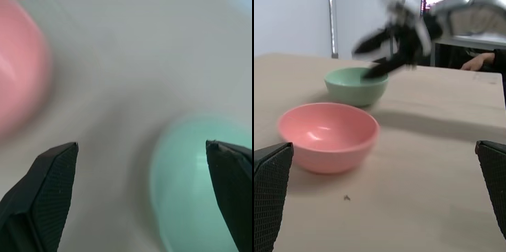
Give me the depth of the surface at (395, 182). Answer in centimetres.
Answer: 32.9 cm
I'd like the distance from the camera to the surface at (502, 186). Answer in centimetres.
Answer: 8.8 cm
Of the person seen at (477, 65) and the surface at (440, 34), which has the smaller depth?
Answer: The surface at (440, 34)
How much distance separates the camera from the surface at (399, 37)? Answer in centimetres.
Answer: 40.1 cm
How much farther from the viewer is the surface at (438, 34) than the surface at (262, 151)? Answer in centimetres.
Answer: 31.5 cm
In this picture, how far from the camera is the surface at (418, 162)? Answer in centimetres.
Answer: 36.7 cm
